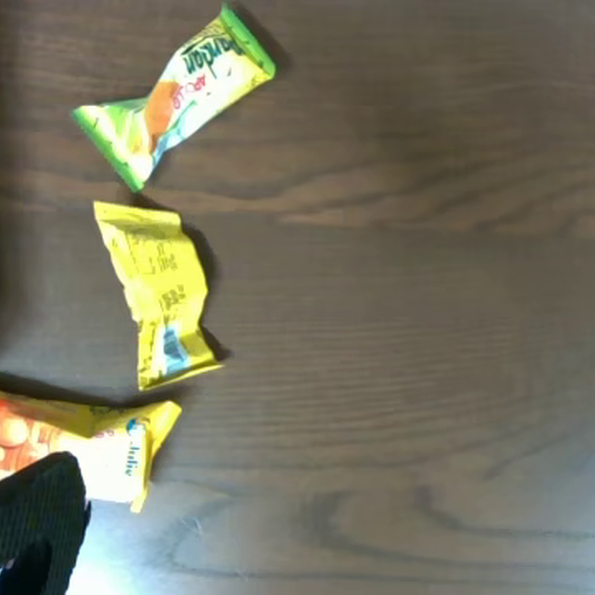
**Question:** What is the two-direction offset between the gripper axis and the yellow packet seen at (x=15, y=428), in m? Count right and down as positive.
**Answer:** (-0.173, 0.114)

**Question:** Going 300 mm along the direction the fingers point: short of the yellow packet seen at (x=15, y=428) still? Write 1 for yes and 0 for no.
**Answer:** 0

